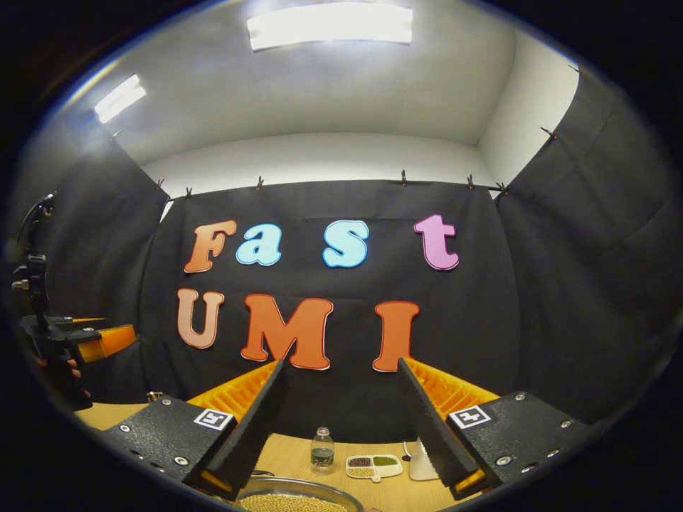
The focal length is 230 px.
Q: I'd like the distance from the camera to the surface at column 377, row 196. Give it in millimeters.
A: ~952mm.
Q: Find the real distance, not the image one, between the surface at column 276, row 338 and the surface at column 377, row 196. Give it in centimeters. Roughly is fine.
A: ~74cm.
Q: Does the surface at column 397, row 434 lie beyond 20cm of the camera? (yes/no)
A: Yes.
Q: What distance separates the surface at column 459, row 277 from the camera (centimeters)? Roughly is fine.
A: ~78cm.
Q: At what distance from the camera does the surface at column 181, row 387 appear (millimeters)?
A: ~596mm.
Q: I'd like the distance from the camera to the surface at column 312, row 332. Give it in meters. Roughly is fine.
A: ~0.74m.
